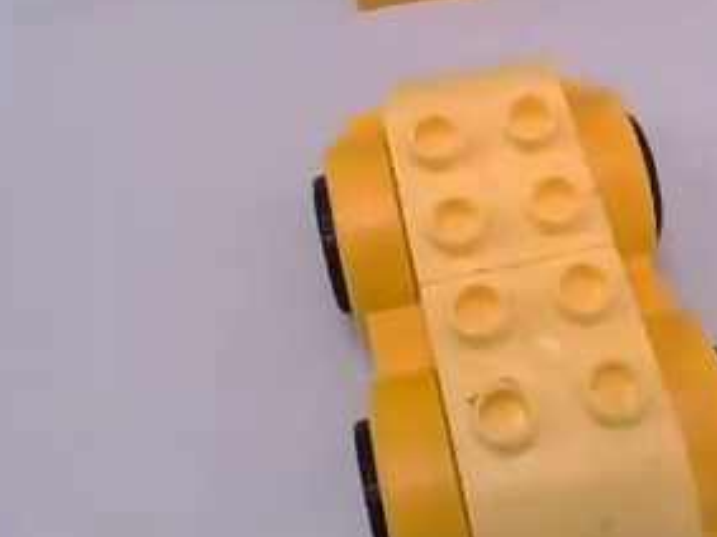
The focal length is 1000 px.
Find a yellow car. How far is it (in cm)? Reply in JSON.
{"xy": [523, 353], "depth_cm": 14.5}
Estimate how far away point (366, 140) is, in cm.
17.5
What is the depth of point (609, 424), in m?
0.139
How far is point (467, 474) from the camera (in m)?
0.138
